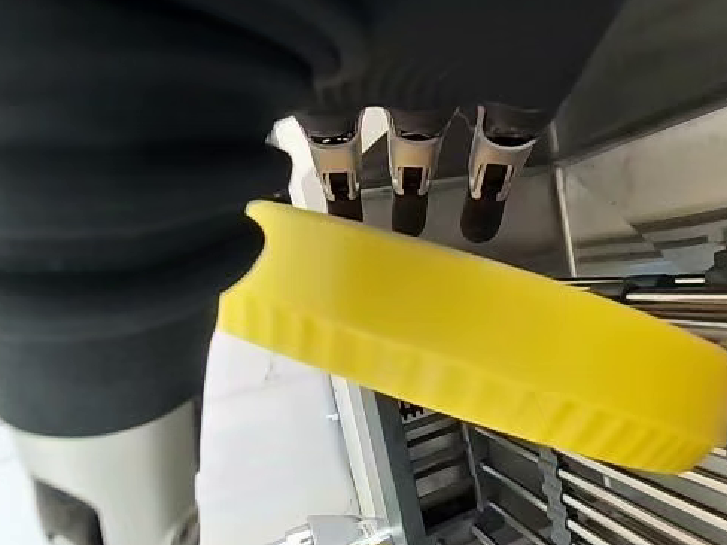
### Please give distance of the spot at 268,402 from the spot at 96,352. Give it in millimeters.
I get 477 mm.

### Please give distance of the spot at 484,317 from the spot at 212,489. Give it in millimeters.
I get 487 mm.

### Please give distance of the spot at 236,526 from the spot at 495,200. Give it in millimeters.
I get 483 mm.

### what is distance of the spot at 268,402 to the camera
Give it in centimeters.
Approximately 50.3 cm.

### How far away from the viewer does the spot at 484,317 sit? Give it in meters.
Around 0.101 m.

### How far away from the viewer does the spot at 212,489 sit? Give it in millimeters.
Its depth is about 492 mm.

